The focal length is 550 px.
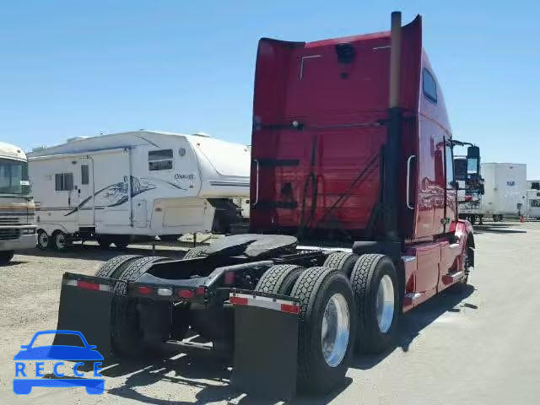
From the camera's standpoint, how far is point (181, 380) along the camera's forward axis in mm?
5012

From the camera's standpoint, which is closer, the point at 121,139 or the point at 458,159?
the point at 458,159

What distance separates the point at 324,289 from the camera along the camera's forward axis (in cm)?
468

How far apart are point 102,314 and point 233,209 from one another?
410 inches

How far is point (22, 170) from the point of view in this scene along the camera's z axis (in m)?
13.4

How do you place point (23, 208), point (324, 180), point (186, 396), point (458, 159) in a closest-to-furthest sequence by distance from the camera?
point (186, 396), point (324, 180), point (458, 159), point (23, 208)

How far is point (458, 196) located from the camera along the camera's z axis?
9.30 meters

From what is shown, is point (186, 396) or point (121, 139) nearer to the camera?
point (186, 396)

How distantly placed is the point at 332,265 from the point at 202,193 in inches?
322

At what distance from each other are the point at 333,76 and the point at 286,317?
164 inches

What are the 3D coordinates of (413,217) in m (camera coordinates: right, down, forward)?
(1.79, 0.18, 6.84)

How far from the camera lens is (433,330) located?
707 centimetres

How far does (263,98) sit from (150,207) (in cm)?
737

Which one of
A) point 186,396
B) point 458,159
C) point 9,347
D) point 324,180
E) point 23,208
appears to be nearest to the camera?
point 186,396

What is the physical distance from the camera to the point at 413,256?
6.85 meters

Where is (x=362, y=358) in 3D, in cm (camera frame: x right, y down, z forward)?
(98, 165, 580)

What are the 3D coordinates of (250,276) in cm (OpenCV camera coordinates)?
(-19, 71, 529)

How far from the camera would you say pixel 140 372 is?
17.2 ft

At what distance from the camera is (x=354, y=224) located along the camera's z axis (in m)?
7.27

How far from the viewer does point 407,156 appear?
6.91 meters

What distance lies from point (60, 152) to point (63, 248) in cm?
283

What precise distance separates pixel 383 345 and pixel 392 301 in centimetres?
56
